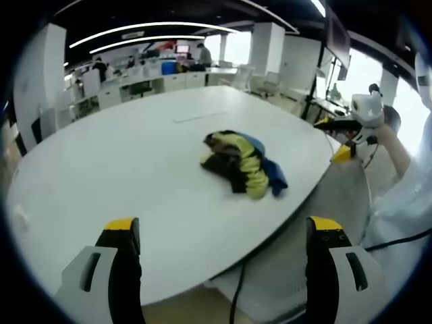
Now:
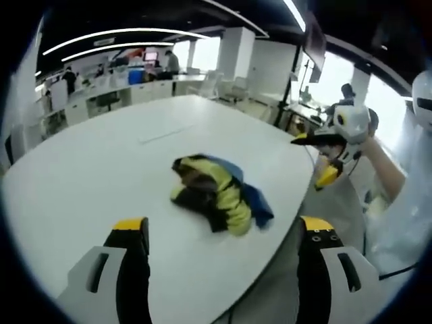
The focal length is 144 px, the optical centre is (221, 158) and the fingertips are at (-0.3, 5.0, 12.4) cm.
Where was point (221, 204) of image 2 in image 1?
[243, 168]
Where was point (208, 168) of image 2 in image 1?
[235, 140]
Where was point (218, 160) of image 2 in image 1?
[244, 135]
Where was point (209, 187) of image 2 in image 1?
[234, 152]
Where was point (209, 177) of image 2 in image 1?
[235, 147]
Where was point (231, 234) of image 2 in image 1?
[248, 196]
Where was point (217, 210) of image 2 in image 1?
[239, 172]
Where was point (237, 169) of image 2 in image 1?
[260, 144]
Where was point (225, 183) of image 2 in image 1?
[248, 152]
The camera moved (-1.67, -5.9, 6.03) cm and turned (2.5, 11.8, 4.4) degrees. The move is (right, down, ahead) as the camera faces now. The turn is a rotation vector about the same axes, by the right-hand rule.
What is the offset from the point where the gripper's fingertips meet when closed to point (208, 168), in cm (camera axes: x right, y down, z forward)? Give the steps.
In image 1: (235, 140)
Lens distortion: small
Corrected for the turn = (235, 140) rotated by (-2.5, -11.8, -4.4) degrees = (204, 146)
Parallax in y = 146 - 168 = -22 px
Pixels from centre = 146 - 158 = -12 px
Depth = (focal length * move down - pixels from centre * move ahead) / parallax = (144 * (-5.9) - (-12) * 6.03) / (-22) = (-849.6 - (-72.36)) / (-22) = -777.24 / (-22) = 35.3 cm
Right of the camera = (x - centre x) * depth / focal length = (208 - 221) * 35.3 / 144 = -3.2 cm
Down from the camera = (y - centre y) * depth / focal length = (168 - 158) * 35.3 / 144 = 2.5 cm
Offset = (right, down, depth) - fingertips = (-3.2, 2.5, 35.3) - (-0.3, 5.0, 12.4) = (-2.9, -2.5, 22.9) cm
Between the fingers? no
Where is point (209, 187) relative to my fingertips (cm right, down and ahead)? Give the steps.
In image 1: (234, 152)
Lens distortion: small
Corrected for the turn = (234, 152) rotated by (-2.5, -11.8, -4.4) degrees = (204, 158)
Parallax in y = 158 - 187 = -29 px
Pixels from centre = 158 - 158 = 0 px
Depth = (focal length * move down - pixels from centre * move ahead) / parallax = (144 * (-5.9) - 0 * 6.03) / (-29) = (-849.6 - 0) / (-29) = -849.6 / (-29) = 29.3 cm
Right of the camera ≈ -2.6 cm
Down from the camera ≈ 6.0 cm
Offset = (right, down, depth) - fingertips = (-2.6, 6.0, 29.3) - (-0.3, 5.0, 12.4) = (-2.3, 1.0, 16.9) cm
Between the fingers? no
